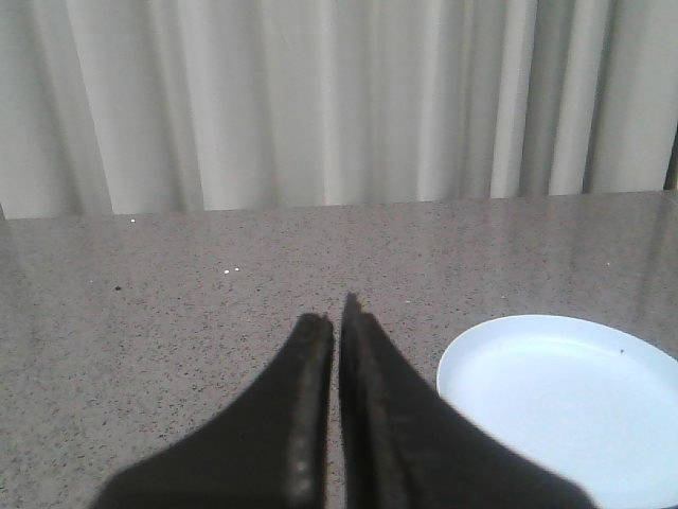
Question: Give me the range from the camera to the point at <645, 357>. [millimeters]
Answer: 400

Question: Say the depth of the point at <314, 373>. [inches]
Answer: 3.5

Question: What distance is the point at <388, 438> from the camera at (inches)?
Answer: 2.8

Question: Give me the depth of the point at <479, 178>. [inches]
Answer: 29.5

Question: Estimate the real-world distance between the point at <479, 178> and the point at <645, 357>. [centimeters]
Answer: 39.1

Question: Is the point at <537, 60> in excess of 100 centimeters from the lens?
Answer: No

